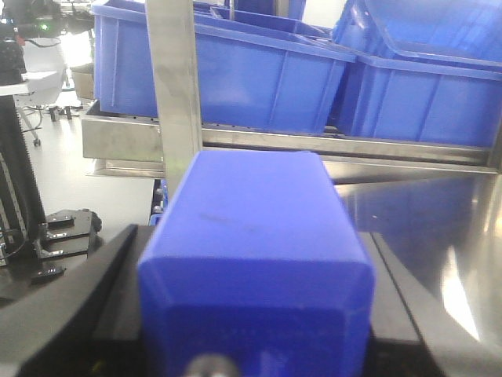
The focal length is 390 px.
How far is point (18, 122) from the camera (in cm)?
116.8
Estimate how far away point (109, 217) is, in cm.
177.1
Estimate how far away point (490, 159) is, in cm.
73.5
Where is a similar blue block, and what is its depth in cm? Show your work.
Location: (251, 259)
Edges: (139, 263), (371, 263)
Size in the image = 371 - 139 = 232 px
Actual size ~ 4.0 cm
Distance from the camera = focal length * actual size / size in the image = 390 * 4.0 / 232 = 6.7 cm
